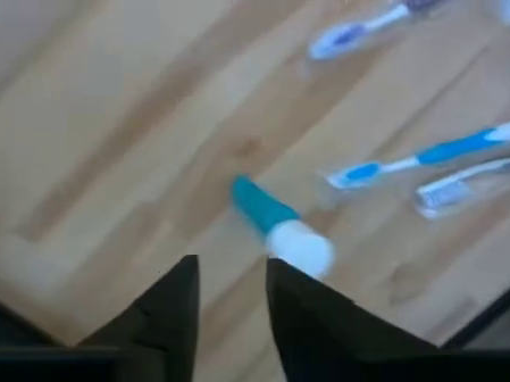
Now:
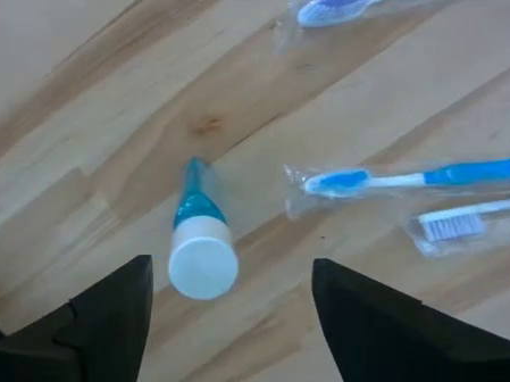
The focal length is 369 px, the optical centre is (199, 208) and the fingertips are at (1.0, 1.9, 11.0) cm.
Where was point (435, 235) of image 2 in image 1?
[434, 202]
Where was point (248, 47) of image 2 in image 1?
[273, 80]
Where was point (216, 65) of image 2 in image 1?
[250, 98]
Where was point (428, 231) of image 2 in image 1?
[428, 199]
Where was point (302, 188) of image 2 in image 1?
[331, 184]
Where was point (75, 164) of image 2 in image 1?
[140, 198]
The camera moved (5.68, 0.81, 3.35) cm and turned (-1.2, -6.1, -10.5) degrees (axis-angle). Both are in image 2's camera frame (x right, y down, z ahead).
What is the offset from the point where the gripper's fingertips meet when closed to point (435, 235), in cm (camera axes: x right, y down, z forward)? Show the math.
Same point in image 1: (434, 202)
Lens distortion: small
Without the rotation = (434, 202) rotated by (1.2, 6.1, 10.5) degrees = (491, 244)
Disparity in x = 491 - 435 = 56 px
Pixels from centre = 491 - 199 = 292 px
Depth = (focal length × move right - pixels from centre × move ahead) / disparity = (369 × 5.68 - 292 × 3.35) / 56 = (2095.92 - 978.2) / 56 = 1117.72 / 56 = 20.0 cm
Right of the camera = (x - centre x) × depth / focal length = (435 - 199) × 20.0 / 369 = 12.8 cm
Down from the camera = (y - centre y) × depth / focal length = (235 - 208) × 20.0 / 369 = 1.5 cm
Offset = (right, down, depth) - fingertips = (12.8, 1.5, 20.0) - (1.0, 1.9, 11.0) = (11.8, -0.4, 9.0) cm
If I closed now, would that point be between the fingertips? no
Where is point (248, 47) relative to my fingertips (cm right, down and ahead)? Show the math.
Same point in image 1: (273, 80)
Lens distortion: small
Without the rotation = (273, 80) rotated by (1.2, 6.1, 10.5) degrees = (339, 87)
Disparity in x = 339 - 248 = 91 px
Pixels from centre = 339 - 199 = 140 px
Depth = (focal length × move right - pixels from centre × move ahead) / disparity = (369 × 5.68 - 140 × 3.35) / 91 = (2095.92 - 469) / 91 = 1626.92 / 91 = 17.9 cm
Right of the camera = (x - centre x) × depth / focal length = (248 - 199) × 17.9 / 369 = 2.4 cm
Down from the camera = (y - centre y) × depth / focal length = (47 - 208) × 17.9 / 369 = -7.8 cm
Offset = (right, down, depth) - fingertips = (2.4, -7.8, 17.9) - (1.0, 1.9, 11.0) = (1.4, -9.7, 6.9) cm
If I closed now, would that point be between the fingertips? no
